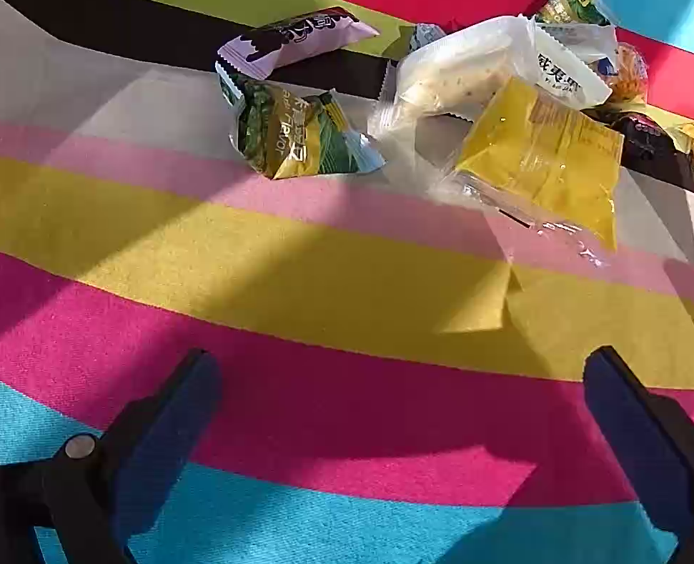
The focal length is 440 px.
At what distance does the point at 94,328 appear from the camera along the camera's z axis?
123 millimetres

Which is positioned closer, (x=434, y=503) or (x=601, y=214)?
(x=434, y=503)

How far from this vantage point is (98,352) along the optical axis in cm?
11.9

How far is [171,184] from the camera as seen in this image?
15.7 cm

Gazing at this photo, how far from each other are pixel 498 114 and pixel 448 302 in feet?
0.24

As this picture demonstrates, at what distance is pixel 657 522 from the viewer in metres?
0.06

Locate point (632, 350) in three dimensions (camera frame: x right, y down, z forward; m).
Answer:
(0.105, 0.029, 0.138)

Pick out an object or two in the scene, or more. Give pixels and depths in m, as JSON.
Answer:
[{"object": "yellow packet", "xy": [542, 159], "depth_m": 0.141}, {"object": "pink-and-black wrapper", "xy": [299, 38], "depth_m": 0.194}, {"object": "green bag", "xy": [290, 135], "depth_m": 0.153}]

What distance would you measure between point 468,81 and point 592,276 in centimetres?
9.9

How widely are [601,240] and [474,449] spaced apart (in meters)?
0.10

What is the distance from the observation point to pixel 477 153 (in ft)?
0.49

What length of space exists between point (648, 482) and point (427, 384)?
0.07 metres

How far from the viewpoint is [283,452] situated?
0.11m

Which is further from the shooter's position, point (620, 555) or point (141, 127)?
point (141, 127)

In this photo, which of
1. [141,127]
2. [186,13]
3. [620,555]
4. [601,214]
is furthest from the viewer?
[186,13]

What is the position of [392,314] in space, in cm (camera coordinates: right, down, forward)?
(1.4, 1.0, 13.9)

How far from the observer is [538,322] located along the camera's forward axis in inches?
5.60

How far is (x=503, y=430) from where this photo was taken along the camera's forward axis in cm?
12.1
